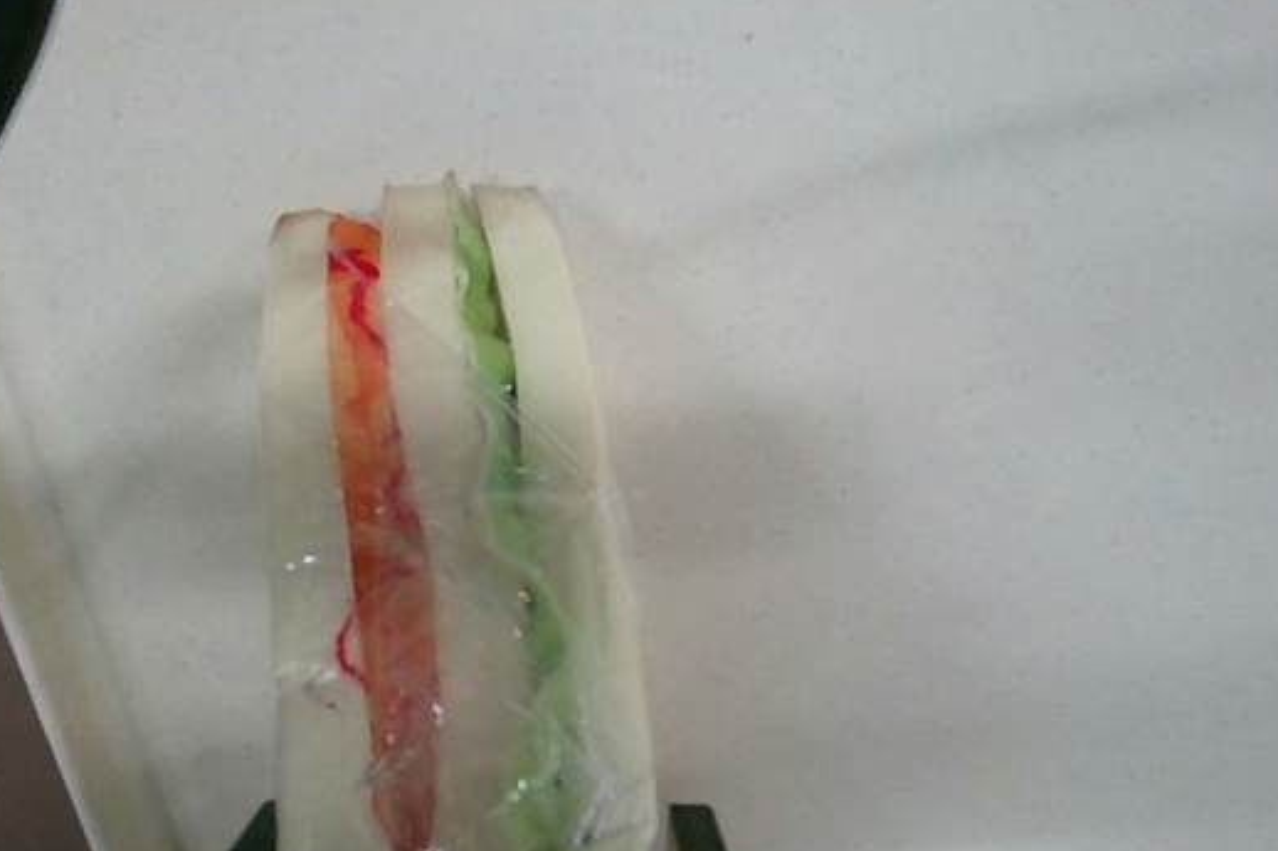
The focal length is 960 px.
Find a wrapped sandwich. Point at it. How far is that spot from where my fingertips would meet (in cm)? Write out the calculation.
Where the fingertips would meet: at (493, 842), depth ≈ 16.3 cm
Wrapped sandwich: at (445, 669), depth ≈ 12.4 cm
Forward = object depth − fingertip depth = 12.4 − 16.3 = -3.9 cm
Right of the fingertips ≈ -0.3 cm
Down from the fingertips ≈ -3.5 cm
Straight-line distance = √(forward² + right² + down²) = √((-3.9)² + (-0.3)² + (-3.5)²) = 5.2 cm
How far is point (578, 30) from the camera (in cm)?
15.7
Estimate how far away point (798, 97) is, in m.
0.16
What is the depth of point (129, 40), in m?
0.16
